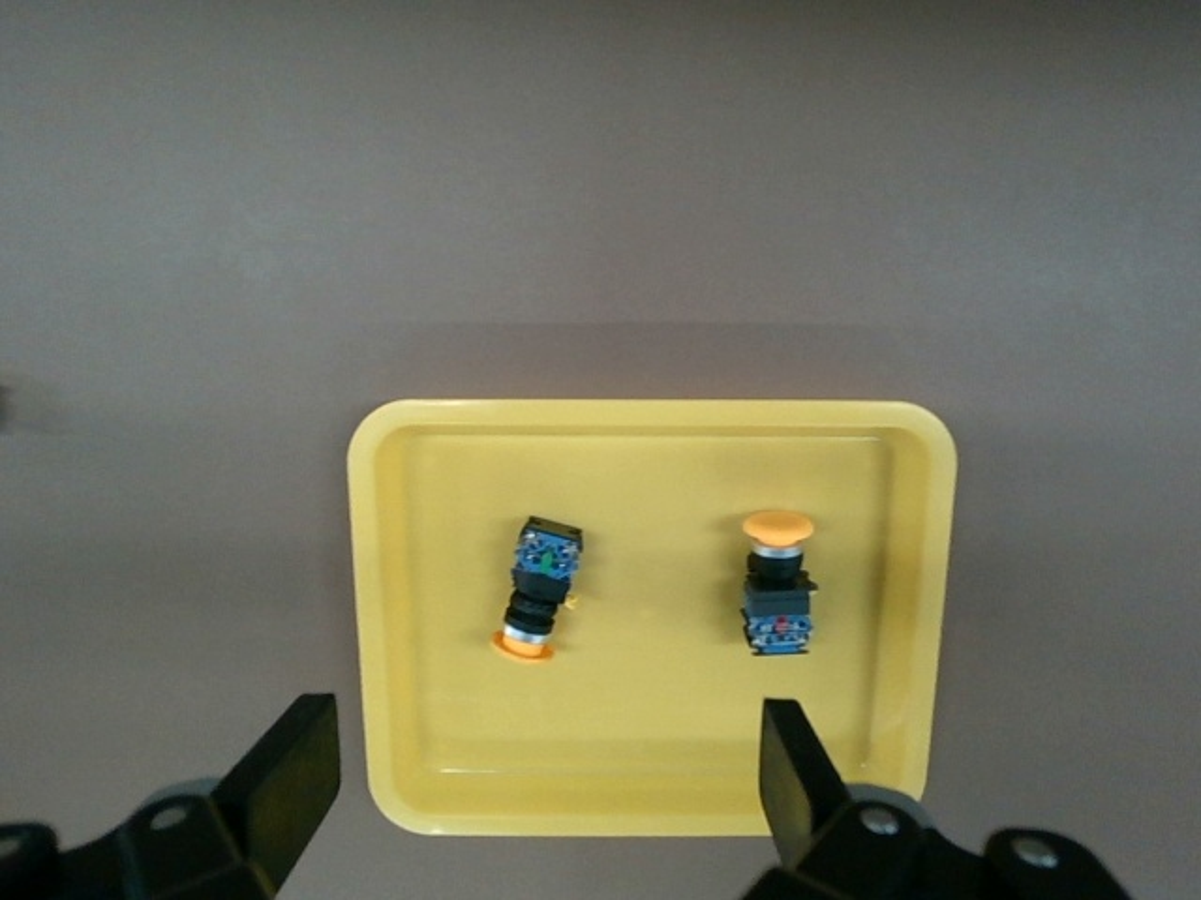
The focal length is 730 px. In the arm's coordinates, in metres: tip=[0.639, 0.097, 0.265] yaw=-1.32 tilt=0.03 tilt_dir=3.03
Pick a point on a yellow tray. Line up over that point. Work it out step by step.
Yellow tray: at (627, 735)
Going straight down, the gripper lands at: (586, 491)
Error right in the image ≈ 0.023 m
Error up in the image ≈ -0.158 m
Image right, in the arm's axes = (cos(yaw), sin(yaw)) = (cos(-1.32), sin(-1.32)) = (0.248, -0.969)
Image up, in the arm's axes = (-sin(yaw), cos(yaw)) = (0.969, 0.248)
Move = error right × image right + error up × image up = 0.023 × (0.248, -0.969) + (-0.158) × (0.969, 0.248) = (-0.147, -0.061) m
New position = tip + move = (0.639, 0.097) + (-0.147, -0.061) = (0.492, 0.036) m
Length of the move = √((-0.147)² + (-0.061)²) = 0.159 m
Lined up to begin with (within 0.02 m)? 0.159 ≥ 0.02, so no
